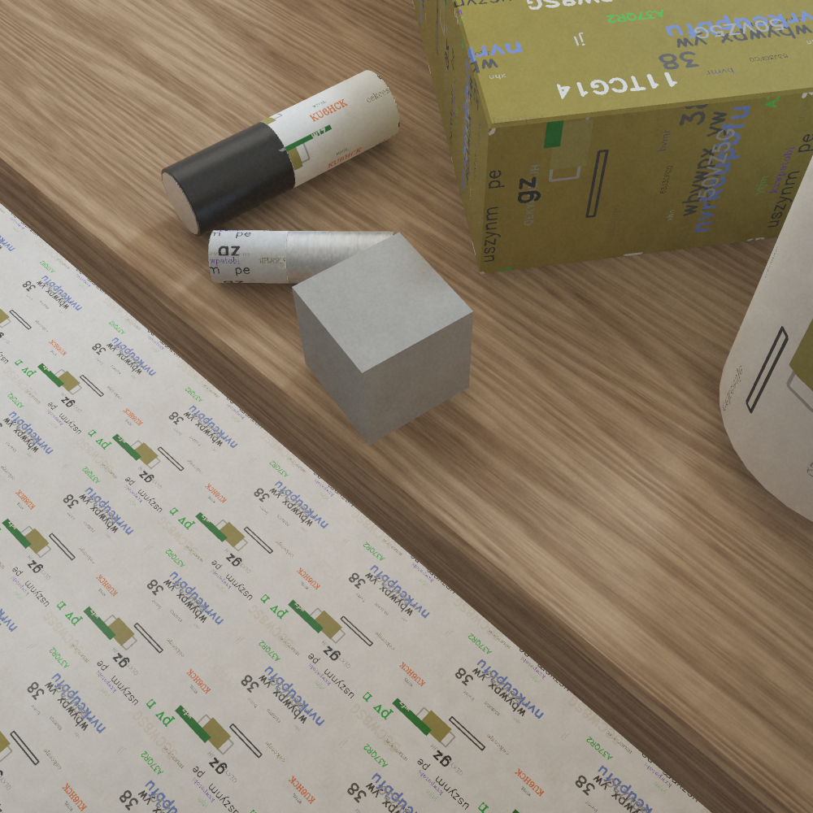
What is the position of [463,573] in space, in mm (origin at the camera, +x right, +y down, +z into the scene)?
(14, 41, 239)

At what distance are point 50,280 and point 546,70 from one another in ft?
3.901

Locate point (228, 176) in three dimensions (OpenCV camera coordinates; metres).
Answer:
(-0.049, -0.064, 0.273)

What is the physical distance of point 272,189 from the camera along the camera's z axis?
282mm

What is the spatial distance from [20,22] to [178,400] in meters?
0.877

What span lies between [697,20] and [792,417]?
0.362ft

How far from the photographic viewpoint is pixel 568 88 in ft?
0.780

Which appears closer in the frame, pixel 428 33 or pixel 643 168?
pixel 643 168

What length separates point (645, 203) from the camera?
0.260m

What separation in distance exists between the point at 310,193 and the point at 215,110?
50 mm

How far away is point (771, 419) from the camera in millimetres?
214

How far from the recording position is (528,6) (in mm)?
256

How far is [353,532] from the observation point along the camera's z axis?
1.095 metres

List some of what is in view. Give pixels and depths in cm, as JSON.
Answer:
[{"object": "battery", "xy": [280, 152], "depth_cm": 27.8}]

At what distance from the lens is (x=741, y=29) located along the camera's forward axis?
0.817ft

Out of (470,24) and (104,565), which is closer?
(470,24)

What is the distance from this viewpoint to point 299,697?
99.3 cm

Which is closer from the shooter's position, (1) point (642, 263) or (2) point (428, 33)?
(1) point (642, 263)
